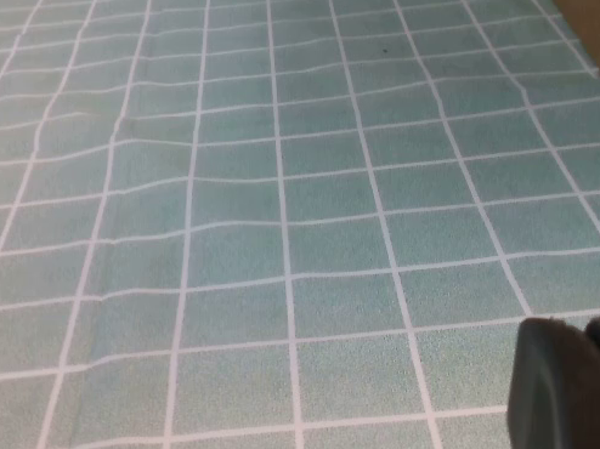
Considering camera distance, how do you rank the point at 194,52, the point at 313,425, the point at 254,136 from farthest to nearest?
the point at 194,52 > the point at 254,136 > the point at 313,425

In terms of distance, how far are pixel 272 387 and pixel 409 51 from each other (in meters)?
0.27

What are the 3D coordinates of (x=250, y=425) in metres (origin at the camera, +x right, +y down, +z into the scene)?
(-0.018, 0.072, 0.264)

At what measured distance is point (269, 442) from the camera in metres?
0.26

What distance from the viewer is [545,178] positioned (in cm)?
36.1

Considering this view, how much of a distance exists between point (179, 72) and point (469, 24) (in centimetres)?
19.5

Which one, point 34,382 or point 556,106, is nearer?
point 34,382

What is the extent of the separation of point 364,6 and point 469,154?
0.20m

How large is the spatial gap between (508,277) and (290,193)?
0.371 feet

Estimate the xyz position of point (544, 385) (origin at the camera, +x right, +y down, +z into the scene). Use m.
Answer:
(0.032, 0.021, 0.098)

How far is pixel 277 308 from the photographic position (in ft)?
1.01

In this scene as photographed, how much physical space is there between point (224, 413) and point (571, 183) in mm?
201

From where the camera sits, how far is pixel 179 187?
0.38m

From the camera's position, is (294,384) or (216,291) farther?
(216,291)

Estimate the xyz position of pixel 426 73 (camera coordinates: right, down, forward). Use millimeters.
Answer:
(77, -92, 448)

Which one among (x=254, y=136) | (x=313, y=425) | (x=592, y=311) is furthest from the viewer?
(x=254, y=136)

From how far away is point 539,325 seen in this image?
0.11 meters

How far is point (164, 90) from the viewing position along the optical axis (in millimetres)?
456

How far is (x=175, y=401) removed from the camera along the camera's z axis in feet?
0.90

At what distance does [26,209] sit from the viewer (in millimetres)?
372

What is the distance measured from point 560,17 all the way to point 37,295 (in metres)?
0.37

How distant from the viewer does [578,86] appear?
1.388 ft

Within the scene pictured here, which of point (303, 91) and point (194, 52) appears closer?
point (303, 91)
